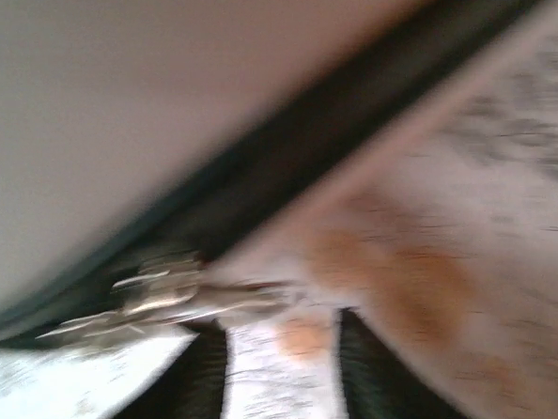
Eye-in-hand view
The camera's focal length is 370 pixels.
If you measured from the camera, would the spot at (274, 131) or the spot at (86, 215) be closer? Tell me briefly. the spot at (86, 215)
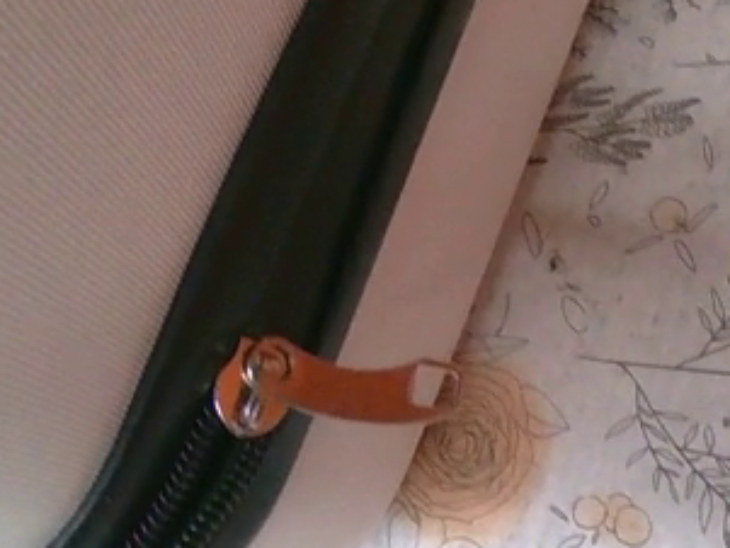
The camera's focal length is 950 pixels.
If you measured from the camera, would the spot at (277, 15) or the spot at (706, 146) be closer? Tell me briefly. the spot at (277, 15)
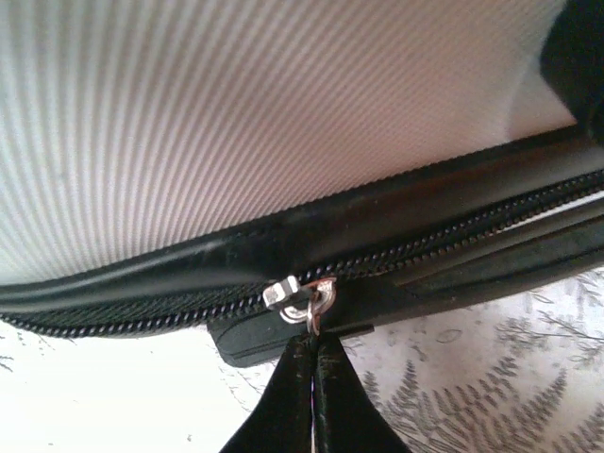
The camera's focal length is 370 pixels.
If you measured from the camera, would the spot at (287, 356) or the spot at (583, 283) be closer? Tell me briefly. the spot at (287, 356)
